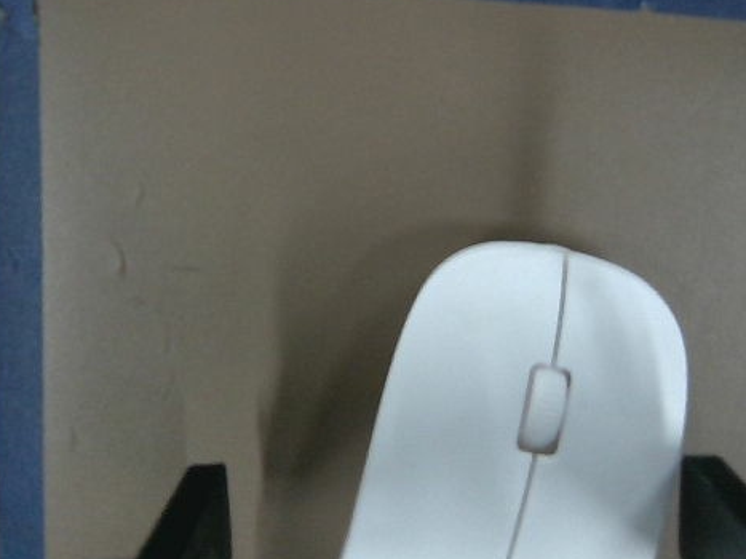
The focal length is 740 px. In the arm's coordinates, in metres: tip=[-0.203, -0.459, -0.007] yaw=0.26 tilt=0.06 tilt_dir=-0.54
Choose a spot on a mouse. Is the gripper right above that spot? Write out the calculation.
Mouse: at (521, 471)
Spot straight below the gripper: (451, 481)
Offset right in the image ≈ 0.010 m
Offset up in the image ≈ 0.015 m
Image right, in the arm's axes = (cos(yaw), sin(yaw)) = (cos(0.26), sin(0.26)) = (0.966, 0.257)
Image up, in the arm's axes = (-sin(yaw), cos(yaw)) = (-0.257, 0.966)
Move = offset right × image right + offset up × image up = 0.010 × (0.966, 0.257) + 0.015 × (-0.257, 0.966) = (0.006, 0.017) m
New position = tip + move = (-0.203, -0.459) + (0.006, 0.017) = (-0.197, -0.442) m
Distance to move = √(0.006² + 0.017²) = 0.018 m
Lined up (within 0.02 m)? 0.018 < 0.02, so yes
